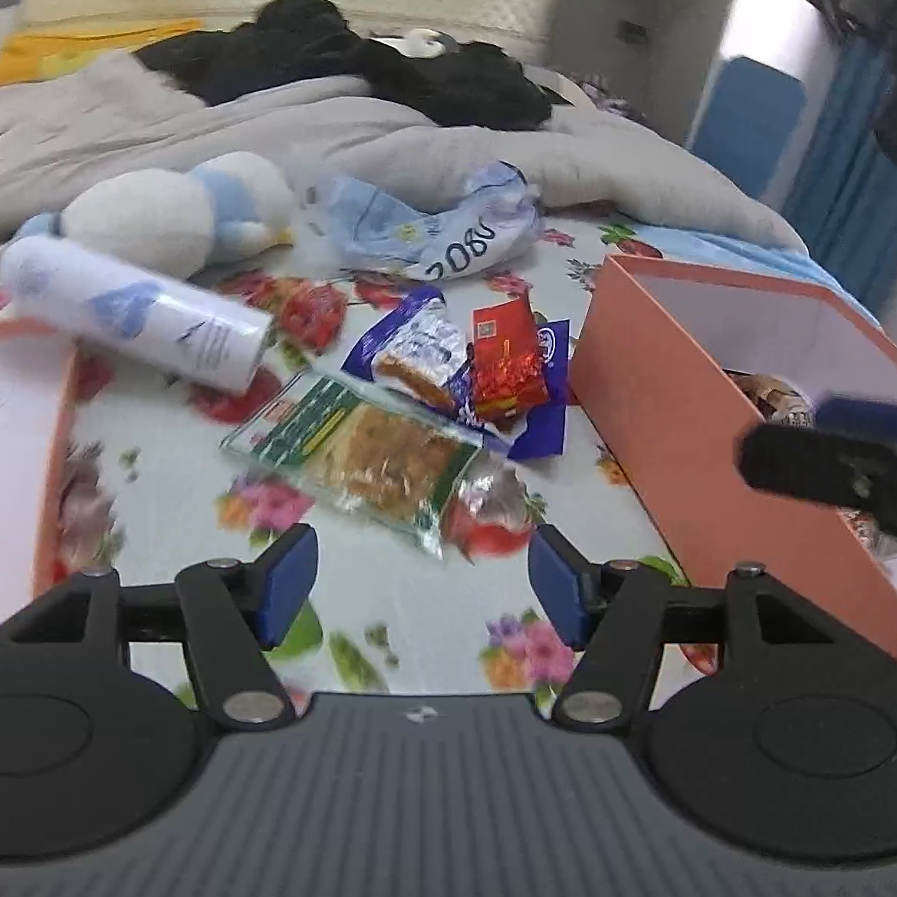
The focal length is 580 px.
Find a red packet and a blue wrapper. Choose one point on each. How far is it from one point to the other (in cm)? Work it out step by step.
Red packet: at (507, 359), depth ≈ 40.2 cm
Blue wrapper: at (541, 413), depth ≈ 38.6 cm
Gap in the image plane ≈ 4.3 cm
Depth gap = 40.2 - 38.6 = 1.6 cm
Straight-line distance = √(gap in the image plane² + depth gap²) = √(4.3² + 1.6²) = 4.6 cm
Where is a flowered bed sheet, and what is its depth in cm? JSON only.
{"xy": [365, 612], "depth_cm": 27.6}
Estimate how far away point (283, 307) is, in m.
0.418
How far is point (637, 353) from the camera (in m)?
0.367
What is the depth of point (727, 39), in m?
1.432
